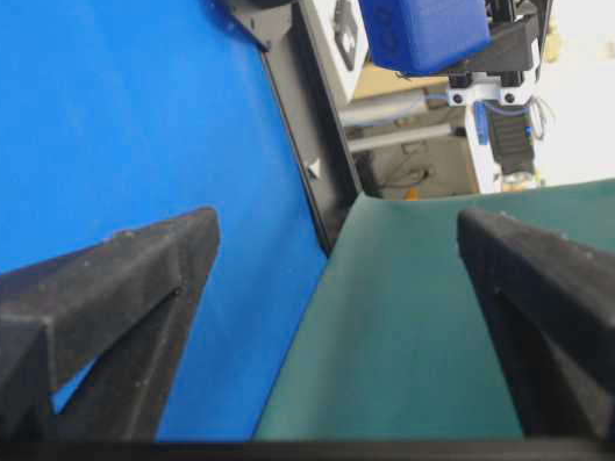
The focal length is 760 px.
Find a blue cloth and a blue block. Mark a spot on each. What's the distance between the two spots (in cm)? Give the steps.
Blue cloth: pixel (130, 115), depth ≈ 55.1 cm
Blue block: pixel (422, 14), depth ≈ 29.7 cm
Difference across the image ≈ 18.9 cm
Depth difference = 55.1 - 29.7 = 25.4 cm
Distance = sqrt(difference across the image^2 + depth difference^2) = sqrt(18.9^2 + 25.4^2) = 31.7 cm
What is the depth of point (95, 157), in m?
0.507
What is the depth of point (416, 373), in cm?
69.5
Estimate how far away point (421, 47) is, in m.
0.301
